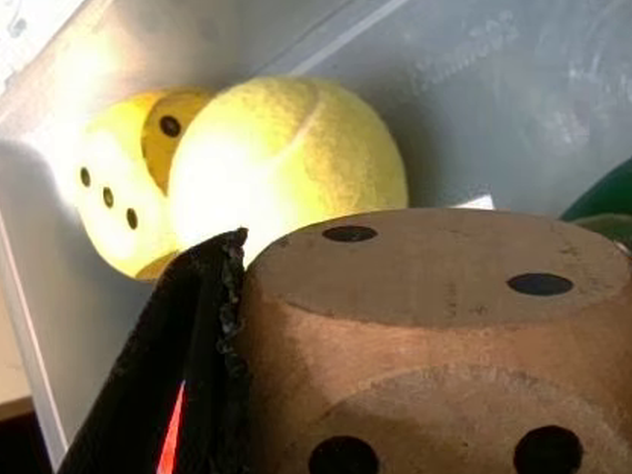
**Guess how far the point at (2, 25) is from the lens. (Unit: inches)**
14.7in

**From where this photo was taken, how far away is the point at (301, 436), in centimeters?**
8.9cm

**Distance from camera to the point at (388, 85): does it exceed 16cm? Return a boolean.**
True

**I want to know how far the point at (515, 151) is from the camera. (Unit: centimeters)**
24.9cm

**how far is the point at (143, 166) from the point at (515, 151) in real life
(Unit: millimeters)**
114mm

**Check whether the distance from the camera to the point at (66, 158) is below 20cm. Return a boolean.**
False

